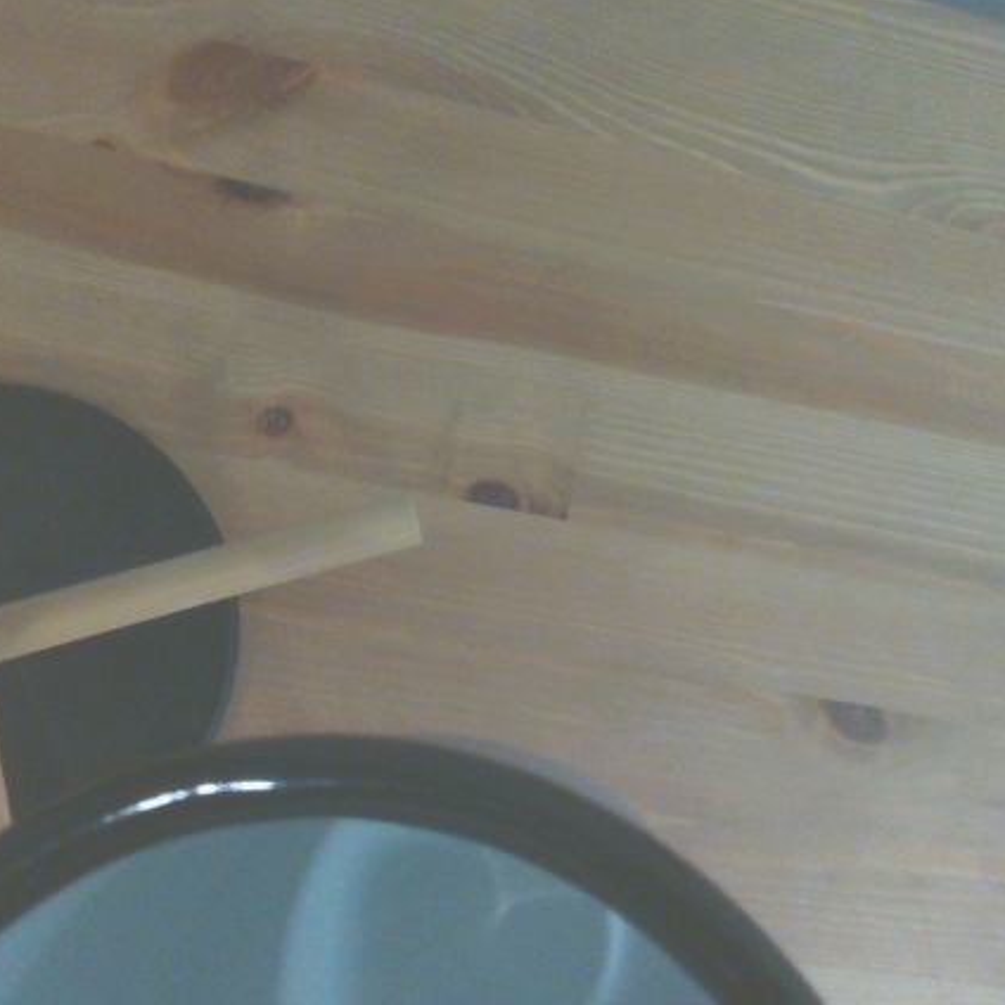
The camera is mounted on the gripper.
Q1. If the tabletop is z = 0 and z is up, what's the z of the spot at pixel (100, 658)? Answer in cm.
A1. ~1.6 centimeters.

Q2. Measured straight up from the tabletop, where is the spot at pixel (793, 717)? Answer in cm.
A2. ~0.0 centimeters.

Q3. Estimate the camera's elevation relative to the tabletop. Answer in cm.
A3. ~48.2 centimeters.

